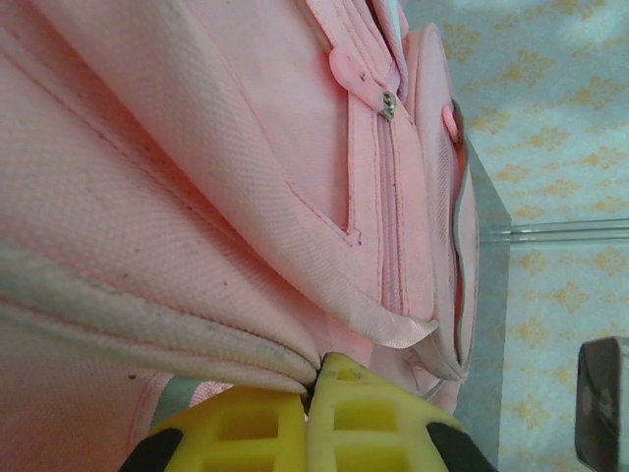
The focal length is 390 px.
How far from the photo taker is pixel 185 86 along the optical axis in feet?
0.24

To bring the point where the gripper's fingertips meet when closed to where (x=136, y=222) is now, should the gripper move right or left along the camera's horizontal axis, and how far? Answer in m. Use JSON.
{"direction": "left", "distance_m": 0.031}

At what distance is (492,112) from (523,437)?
548mm

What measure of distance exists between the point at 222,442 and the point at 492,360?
0.67 m

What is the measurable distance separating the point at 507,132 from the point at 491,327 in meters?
0.31

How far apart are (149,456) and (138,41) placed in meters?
0.07

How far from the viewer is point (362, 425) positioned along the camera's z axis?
0.07 metres

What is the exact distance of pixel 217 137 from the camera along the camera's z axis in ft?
0.25

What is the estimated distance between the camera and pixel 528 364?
27.83 inches

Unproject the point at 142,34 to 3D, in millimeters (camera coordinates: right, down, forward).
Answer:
(-29, -35, 67)

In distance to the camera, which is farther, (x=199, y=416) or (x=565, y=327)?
(x=565, y=327)

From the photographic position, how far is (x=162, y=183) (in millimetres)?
76

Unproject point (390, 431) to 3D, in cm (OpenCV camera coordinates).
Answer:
(1.4, 3.4, 6.7)

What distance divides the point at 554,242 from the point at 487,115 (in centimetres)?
37.4

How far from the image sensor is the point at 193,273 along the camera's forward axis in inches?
2.81

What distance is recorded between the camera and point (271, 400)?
0.237ft

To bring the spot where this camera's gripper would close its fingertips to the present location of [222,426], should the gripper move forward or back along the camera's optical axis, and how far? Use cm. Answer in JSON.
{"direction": "back", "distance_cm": 2.8}

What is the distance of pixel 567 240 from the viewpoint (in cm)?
74.6

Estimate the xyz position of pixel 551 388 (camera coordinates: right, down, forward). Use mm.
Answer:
(423, 265, 668)

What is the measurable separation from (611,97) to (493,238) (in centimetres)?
26.8

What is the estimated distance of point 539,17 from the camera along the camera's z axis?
0.40 m

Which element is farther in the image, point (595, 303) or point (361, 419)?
point (595, 303)

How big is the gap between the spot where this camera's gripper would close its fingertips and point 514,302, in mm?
794

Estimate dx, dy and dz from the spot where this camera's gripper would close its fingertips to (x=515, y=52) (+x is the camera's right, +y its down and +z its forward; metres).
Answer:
(0.236, -0.247, 0.347)

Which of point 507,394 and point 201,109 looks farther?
point 507,394
